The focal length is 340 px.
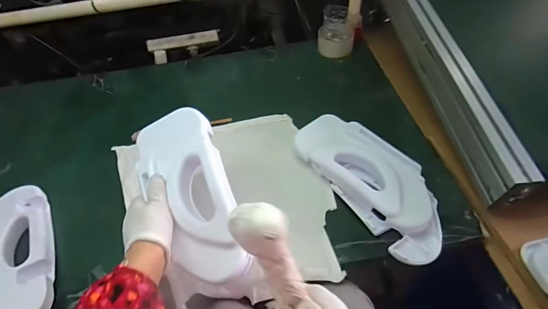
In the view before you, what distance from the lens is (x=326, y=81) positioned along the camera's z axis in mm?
765

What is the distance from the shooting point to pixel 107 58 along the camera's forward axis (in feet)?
3.52

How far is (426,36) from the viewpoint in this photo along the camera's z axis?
2.162 feet

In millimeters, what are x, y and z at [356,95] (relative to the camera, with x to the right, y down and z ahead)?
(177, -127, 731)

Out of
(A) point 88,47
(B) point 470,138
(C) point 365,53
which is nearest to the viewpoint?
(B) point 470,138

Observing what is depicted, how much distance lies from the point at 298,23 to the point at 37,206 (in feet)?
6.11

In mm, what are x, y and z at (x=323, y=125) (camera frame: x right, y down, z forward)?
(91, -52, 617)

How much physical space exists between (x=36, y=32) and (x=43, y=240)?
80.3 centimetres

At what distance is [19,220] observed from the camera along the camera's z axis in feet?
1.78

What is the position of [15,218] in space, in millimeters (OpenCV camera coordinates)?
(-426, 106, 543)

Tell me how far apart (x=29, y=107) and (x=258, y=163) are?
571mm

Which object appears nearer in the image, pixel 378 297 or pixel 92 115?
pixel 92 115

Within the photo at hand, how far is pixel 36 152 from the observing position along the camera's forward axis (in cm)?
69.7

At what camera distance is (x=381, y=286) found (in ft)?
2.91

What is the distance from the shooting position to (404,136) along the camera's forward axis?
2.156ft

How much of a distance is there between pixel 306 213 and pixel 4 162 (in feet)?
2.02

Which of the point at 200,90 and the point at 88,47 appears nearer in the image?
the point at 200,90

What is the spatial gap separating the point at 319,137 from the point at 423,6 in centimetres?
34.3

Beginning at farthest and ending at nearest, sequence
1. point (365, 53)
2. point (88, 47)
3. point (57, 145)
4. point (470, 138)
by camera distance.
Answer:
point (88, 47) → point (365, 53) → point (57, 145) → point (470, 138)

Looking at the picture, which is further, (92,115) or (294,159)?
(92,115)

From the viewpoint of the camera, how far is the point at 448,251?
2.312 ft

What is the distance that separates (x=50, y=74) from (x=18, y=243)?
2.797 ft

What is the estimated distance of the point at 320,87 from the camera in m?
0.76
